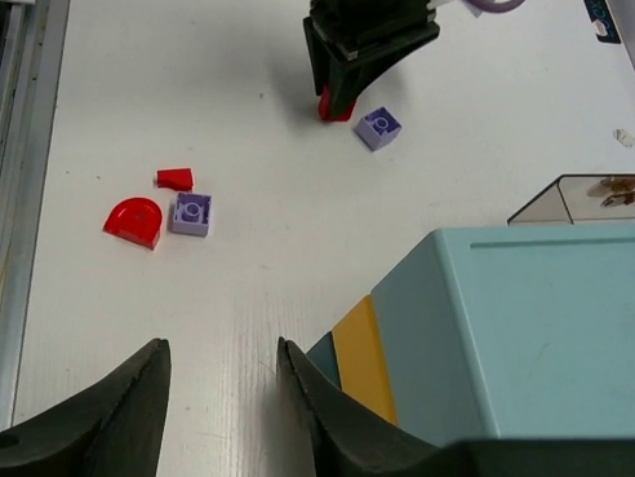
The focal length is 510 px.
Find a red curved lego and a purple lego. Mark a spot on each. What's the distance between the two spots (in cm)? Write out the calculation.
Red curved lego: pixel (136, 220), depth: about 44.8 cm
Purple lego: pixel (377, 129), depth: about 52.0 cm
Difference across the image: about 25.6 cm
Depth difference = 52.0 - 44.8 = 7.2 cm
Distance = sqrt(difference across the image^2 + depth difference^2) = sqrt(25.6^2 + 7.2^2) = 26.6 cm
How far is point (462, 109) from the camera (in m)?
0.573
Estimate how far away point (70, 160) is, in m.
0.476
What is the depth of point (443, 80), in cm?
58.6
